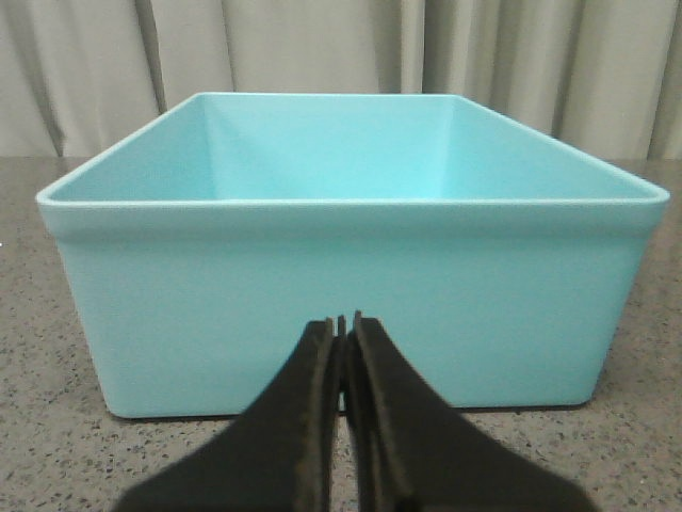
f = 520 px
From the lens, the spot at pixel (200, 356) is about 21.4 centimetres away.
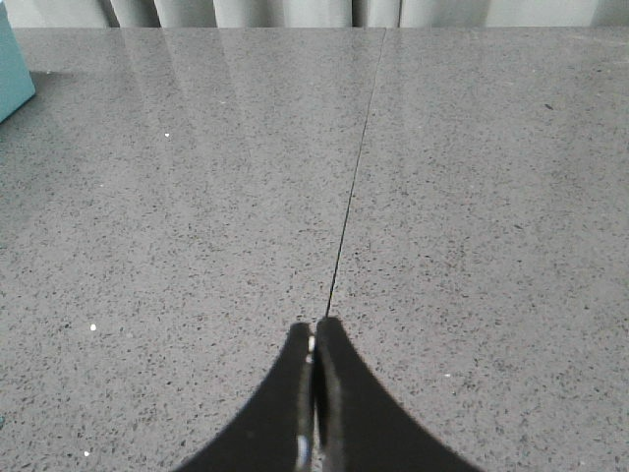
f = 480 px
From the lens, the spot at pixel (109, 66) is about 60.8 centimetres away.
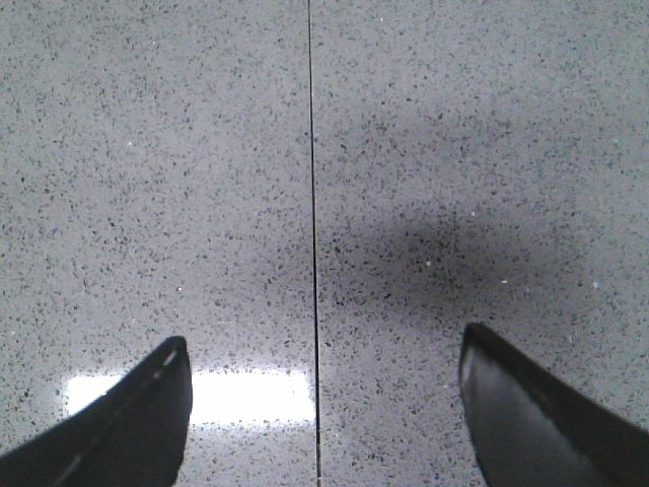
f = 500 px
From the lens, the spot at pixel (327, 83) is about 31.2 centimetres away.
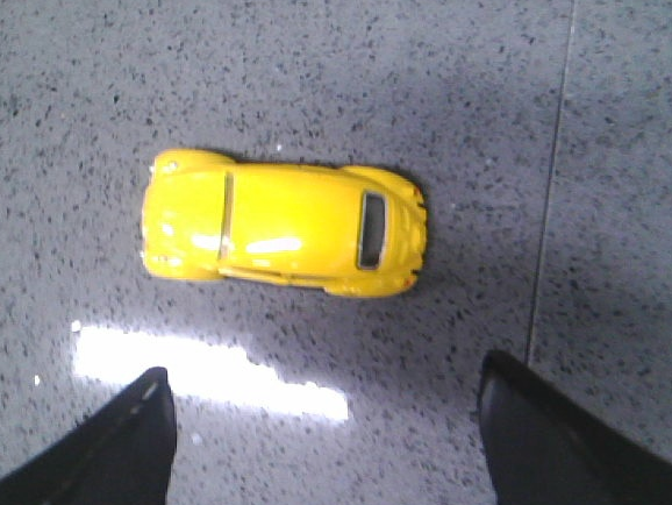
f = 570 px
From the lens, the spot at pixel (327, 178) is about 19.5 centimetres away.
